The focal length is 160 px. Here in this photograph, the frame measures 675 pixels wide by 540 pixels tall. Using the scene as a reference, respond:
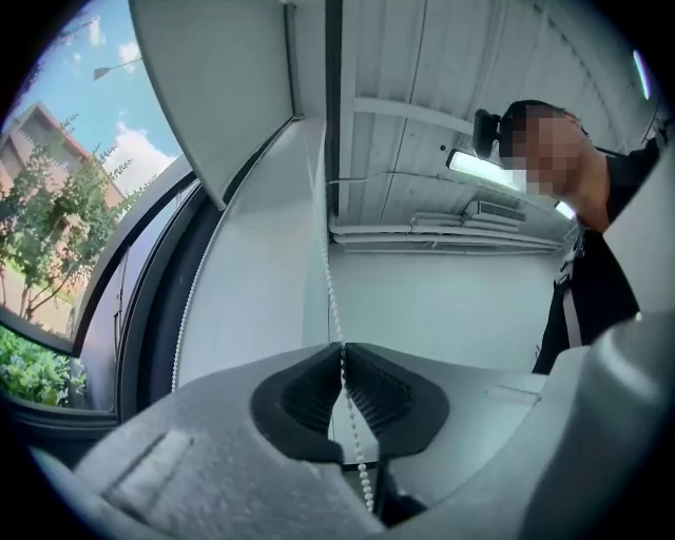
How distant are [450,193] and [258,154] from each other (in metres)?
2.05

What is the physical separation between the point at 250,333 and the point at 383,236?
1.81m

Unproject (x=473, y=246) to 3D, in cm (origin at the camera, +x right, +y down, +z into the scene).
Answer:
(207.0, -31.6, 201.8)

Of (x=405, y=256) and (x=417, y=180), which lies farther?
(x=405, y=256)

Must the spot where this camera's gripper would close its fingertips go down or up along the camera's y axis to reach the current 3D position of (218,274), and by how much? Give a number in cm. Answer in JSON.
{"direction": "up", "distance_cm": 3.8}

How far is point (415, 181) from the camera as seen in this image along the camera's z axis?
1.52m

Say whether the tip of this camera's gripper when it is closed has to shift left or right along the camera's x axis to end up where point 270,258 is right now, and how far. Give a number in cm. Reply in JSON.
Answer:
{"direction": "left", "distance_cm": 12.9}

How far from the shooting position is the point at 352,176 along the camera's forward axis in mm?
1502

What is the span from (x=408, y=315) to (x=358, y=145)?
1.86m

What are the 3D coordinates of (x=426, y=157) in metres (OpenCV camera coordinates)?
(0.868, -1.078, 1.273)

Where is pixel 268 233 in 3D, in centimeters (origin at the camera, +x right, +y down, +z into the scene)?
(-14.1, -6.7, 30.2)

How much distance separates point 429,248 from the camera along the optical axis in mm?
2034

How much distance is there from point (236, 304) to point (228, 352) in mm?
76

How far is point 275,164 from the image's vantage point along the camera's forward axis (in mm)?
461

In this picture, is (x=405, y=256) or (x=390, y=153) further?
(x=405, y=256)

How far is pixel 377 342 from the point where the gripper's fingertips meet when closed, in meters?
1.73

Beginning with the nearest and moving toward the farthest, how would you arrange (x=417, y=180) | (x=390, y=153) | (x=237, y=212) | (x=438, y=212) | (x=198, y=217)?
(x=198, y=217)
(x=237, y=212)
(x=390, y=153)
(x=417, y=180)
(x=438, y=212)

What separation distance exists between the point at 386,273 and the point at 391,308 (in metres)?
0.44

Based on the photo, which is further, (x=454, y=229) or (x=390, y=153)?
(x=454, y=229)

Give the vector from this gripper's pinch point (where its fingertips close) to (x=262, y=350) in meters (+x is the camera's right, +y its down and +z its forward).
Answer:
(-0.114, 0.064, 0.084)

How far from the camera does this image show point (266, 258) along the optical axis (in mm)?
271

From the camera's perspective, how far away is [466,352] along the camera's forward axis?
1503 mm

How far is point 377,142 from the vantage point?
47.06 inches

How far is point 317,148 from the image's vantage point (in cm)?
51.2

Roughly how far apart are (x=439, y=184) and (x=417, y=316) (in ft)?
5.12

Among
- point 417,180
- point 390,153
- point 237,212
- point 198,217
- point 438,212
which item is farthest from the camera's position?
point 438,212

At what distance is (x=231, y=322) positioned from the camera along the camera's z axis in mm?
214
